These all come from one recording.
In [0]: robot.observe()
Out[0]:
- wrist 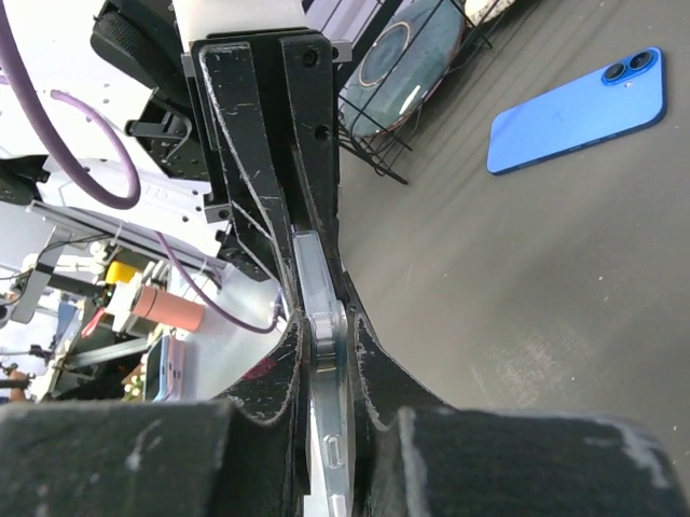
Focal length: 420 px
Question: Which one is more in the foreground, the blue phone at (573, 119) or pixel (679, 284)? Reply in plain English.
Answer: Comparing the blue phone at (573, 119) and pixel (679, 284), the smaller distance from the camera belongs to pixel (679, 284).

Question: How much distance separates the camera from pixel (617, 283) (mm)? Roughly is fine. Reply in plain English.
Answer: The z-distance from the camera to pixel (617, 283) is 284 mm.

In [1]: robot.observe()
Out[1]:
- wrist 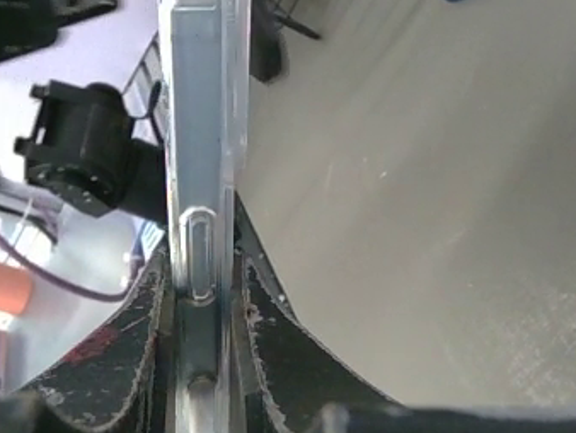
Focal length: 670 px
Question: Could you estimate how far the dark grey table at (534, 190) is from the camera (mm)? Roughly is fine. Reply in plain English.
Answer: The range from the camera to the dark grey table at (534, 190) is 308 mm.

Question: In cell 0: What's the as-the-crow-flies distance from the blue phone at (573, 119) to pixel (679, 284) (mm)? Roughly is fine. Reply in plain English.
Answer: The segment joining the blue phone at (573, 119) and pixel (679, 284) has a length of 168 mm.

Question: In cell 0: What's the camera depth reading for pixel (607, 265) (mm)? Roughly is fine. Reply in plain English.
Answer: From the lens, pixel (607, 265) is about 294 mm away.

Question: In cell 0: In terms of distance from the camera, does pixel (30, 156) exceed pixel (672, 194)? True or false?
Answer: True

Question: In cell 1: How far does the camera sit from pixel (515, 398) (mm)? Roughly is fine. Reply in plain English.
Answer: The distance between the lens and pixel (515, 398) is 287 mm.

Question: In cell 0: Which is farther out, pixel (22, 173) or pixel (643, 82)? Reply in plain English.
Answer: Between pixel (22, 173) and pixel (643, 82), the object deeper in the scene is pixel (22, 173).

